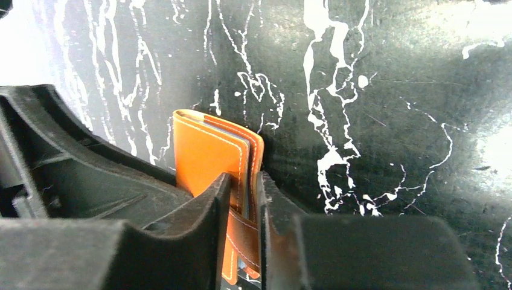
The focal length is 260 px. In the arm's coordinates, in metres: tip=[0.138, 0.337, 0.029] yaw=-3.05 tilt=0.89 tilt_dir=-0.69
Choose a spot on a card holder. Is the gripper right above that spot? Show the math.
Card holder: pixel (217, 146)
Going straight down, the gripper lands at: (259, 170)
Gap right in the picture ~ -0.014 m
Gap up in the picture ~ 0.017 m
Picture right, in the arm's axes = (cos(yaw), sin(yaw)) = (cos(-3.05), sin(-3.05)) = (-0.996, -0.091)
Picture up, in the arm's axes = (-sin(yaw), cos(yaw)) = (0.091, -0.996)
Move = gap right * picture right + gap up * picture up = -0.014 * (-0.996, -0.091) + 0.017 * (0.091, -0.996) = (0.015, -0.016) m
Goal = tip + move = (0.138, 0.337) + (0.015, -0.016) = (0.153, 0.321) m
Distance to move = sqrt(0.015**2 + (-0.016)**2) = 0.022 m
Lined up (within 0.02 m)? 0.022 >= 0.02, so no
